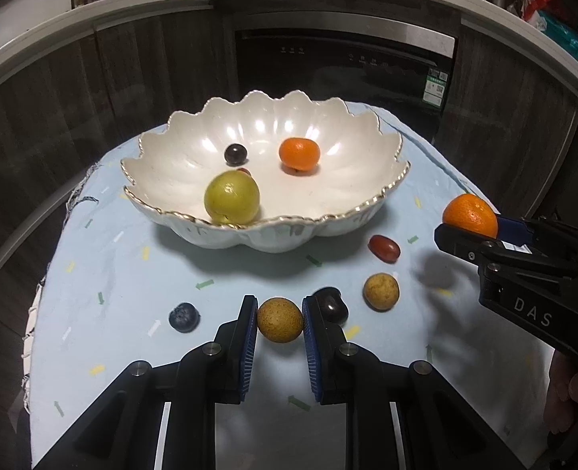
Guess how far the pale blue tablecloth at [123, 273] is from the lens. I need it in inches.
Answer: 7.2 inches.
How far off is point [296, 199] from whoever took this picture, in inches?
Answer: 9.6 inches.
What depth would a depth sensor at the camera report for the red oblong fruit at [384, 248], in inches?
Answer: 7.7 inches.
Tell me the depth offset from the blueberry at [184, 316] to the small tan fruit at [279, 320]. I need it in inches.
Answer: -1.7 inches.
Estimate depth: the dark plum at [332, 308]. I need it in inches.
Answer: 5.9 inches.
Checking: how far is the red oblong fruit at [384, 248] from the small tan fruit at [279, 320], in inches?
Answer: 4.9 inches.
